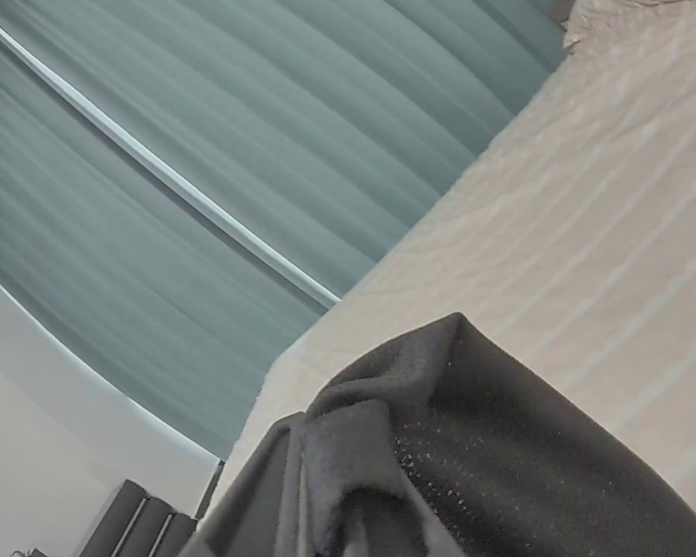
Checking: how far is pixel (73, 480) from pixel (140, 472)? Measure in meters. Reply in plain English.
Straight-line distance, pixel (73, 480) to pixel (140, 472): 0.45 m.
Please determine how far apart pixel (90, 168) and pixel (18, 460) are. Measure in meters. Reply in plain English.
A straight line from pixel (90, 168) to pixel (18, 460) would be 1.83 m long.
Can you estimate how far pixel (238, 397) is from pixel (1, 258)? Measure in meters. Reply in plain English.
The real-world distance between pixel (1, 258) and pixel (238, 397) is approximately 1.78 m.
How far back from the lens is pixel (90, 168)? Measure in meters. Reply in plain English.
The camera is separated from pixel (90, 168) by 1.52 m.
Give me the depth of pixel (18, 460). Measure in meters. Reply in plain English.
The range from the camera to pixel (18, 460) is 1.71 m.
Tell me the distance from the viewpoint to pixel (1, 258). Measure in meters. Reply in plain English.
The estimated depth of pixel (1, 258) from the camera is 1.87 m.
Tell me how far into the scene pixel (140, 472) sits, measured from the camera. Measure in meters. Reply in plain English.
The camera sees pixel (140, 472) at a depth of 2.01 m.
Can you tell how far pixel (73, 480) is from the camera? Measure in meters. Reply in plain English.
The range from the camera to pixel (73, 480) is 1.88 m.
